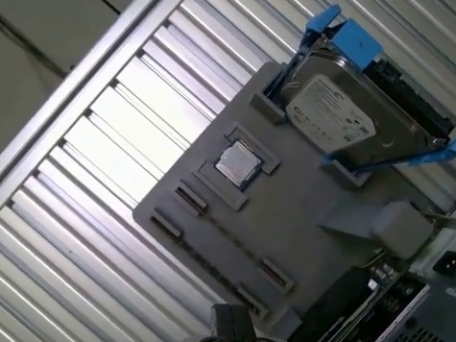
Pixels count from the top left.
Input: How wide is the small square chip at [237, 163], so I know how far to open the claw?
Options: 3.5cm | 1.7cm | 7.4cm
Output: 3.5cm
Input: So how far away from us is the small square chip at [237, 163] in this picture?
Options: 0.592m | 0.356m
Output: 0.356m
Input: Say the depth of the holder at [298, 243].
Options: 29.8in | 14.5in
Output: 14.5in
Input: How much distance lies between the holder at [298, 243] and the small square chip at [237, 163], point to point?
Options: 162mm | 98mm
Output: 98mm
